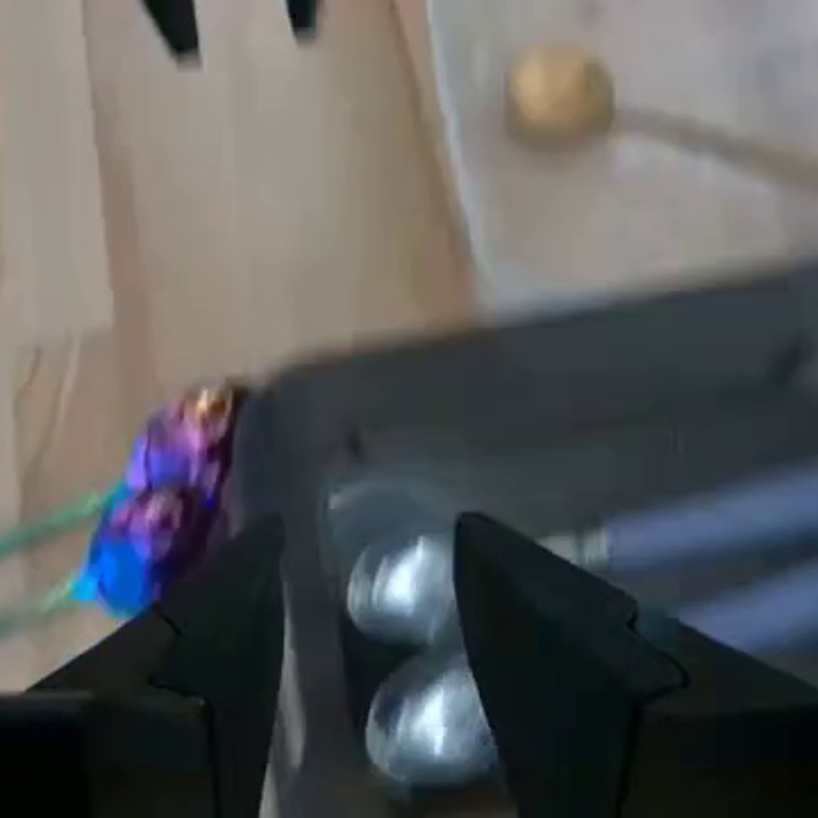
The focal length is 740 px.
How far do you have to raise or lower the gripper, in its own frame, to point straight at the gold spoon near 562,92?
Up: 7.2 cm
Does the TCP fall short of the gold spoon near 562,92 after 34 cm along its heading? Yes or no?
No
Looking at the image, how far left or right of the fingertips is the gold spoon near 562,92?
Right: 8.6 cm
